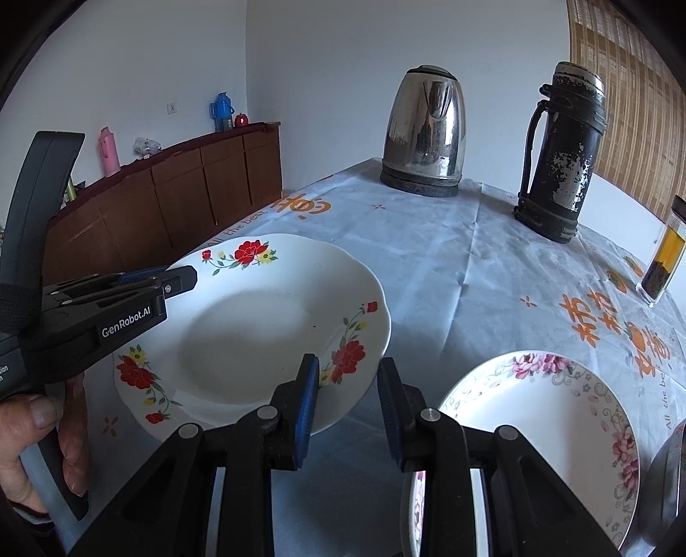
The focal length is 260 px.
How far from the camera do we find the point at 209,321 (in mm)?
171

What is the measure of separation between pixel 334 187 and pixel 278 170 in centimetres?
206.2

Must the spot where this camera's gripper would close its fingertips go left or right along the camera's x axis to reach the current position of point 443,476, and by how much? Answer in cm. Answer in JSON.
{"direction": "right", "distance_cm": 2.3}

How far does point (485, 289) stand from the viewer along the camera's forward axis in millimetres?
241

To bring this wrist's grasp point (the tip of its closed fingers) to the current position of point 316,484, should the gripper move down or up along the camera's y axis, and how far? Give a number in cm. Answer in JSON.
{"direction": "down", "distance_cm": 6.6}

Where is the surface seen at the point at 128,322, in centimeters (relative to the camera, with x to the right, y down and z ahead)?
(-9.2, 1.2, 8.4)

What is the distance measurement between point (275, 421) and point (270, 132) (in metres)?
2.372

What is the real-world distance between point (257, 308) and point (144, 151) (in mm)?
2069

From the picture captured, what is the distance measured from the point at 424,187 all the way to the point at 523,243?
0.646 ft

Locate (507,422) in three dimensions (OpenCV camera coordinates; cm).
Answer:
(10.4, 8.2, 13.1)

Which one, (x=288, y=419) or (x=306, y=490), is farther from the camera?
(x=306, y=490)

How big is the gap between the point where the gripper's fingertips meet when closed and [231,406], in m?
0.071

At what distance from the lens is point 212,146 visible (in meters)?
1.479

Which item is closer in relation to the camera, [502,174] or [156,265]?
[502,174]

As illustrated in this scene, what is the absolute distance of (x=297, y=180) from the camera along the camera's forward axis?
2.195 meters

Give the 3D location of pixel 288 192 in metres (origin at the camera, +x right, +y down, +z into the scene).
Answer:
(-0.535, -0.968, 2.306)

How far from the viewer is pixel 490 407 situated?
0.442 feet

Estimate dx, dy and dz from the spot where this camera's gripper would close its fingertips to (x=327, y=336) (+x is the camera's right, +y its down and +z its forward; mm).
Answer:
(-12, -11, 30)

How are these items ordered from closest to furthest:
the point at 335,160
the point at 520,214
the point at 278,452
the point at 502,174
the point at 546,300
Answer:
the point at 278,452 < the point at 546,300 < the point at 520,214 < the point at 502,174 < the point at 335,160

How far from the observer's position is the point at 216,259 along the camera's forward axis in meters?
0.191

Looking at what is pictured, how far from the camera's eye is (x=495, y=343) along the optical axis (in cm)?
19.0

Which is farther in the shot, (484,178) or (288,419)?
(484,178)

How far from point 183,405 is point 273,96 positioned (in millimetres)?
2490

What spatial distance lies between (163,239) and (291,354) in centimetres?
182.3

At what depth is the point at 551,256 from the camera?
30.2 cm

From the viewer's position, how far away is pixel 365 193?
1.363 ft

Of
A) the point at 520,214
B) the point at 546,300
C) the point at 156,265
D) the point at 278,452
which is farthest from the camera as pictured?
the point at 156,265
